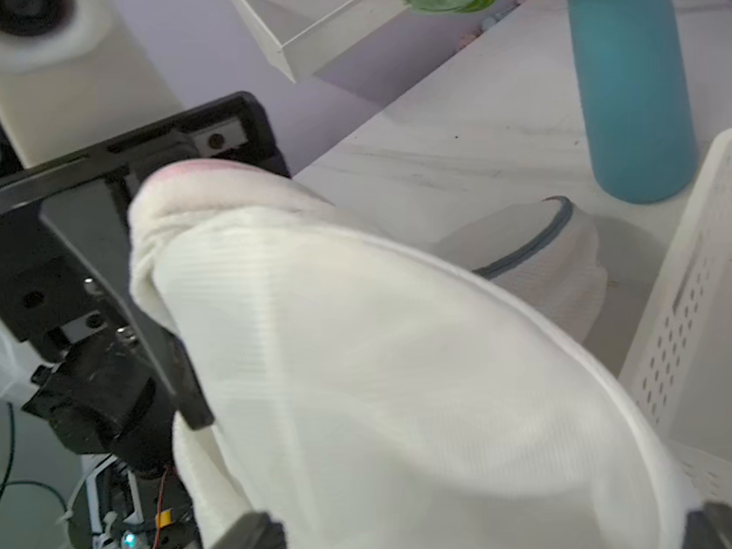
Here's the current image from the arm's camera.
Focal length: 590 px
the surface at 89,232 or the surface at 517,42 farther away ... the surface at 517,42
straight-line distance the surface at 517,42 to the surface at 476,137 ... 19 cm
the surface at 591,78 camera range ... 45 cm
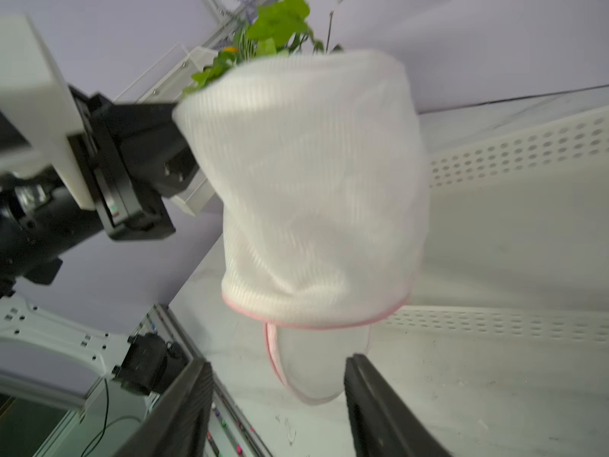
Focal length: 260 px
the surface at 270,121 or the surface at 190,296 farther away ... the surface at 190,296
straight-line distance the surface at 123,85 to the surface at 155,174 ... 65 cm
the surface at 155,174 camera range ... 16 cm
